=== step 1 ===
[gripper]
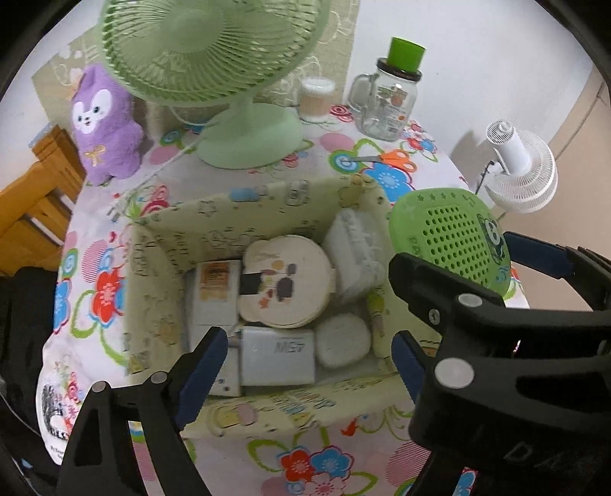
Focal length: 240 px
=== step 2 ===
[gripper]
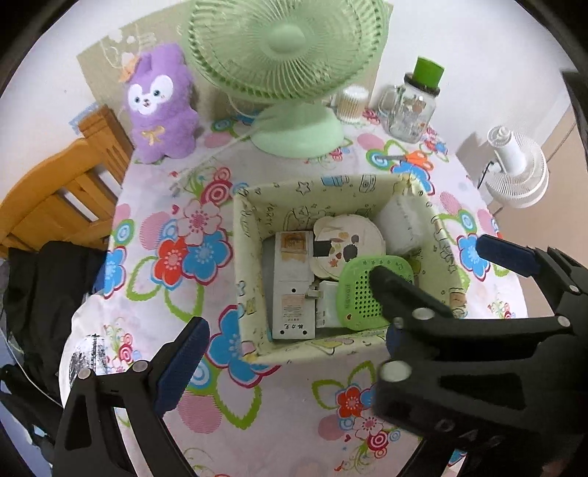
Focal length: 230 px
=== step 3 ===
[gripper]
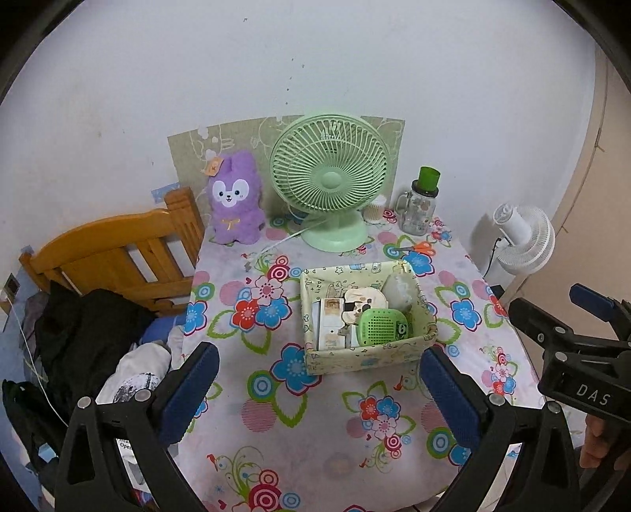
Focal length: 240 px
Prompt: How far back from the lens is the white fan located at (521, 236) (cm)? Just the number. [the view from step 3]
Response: 63.6

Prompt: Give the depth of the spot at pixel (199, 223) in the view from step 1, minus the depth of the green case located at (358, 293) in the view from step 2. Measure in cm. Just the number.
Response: -3.9

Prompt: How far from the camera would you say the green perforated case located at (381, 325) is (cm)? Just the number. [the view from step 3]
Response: 37.7

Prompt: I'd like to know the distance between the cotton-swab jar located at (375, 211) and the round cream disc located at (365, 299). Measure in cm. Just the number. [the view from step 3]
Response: 30.8

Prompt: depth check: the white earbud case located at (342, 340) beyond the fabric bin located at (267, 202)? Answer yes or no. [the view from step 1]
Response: Yes.

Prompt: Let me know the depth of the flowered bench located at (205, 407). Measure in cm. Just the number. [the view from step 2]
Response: 20.4

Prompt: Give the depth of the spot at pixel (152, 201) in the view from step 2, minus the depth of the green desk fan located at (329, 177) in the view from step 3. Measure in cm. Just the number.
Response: -7.2

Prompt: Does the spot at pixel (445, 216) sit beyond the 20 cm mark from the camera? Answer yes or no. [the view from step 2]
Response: Yes.

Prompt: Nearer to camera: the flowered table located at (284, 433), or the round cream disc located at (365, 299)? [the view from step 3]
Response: flowered table

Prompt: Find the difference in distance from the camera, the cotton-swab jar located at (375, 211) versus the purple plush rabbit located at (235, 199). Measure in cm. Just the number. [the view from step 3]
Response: 11.1

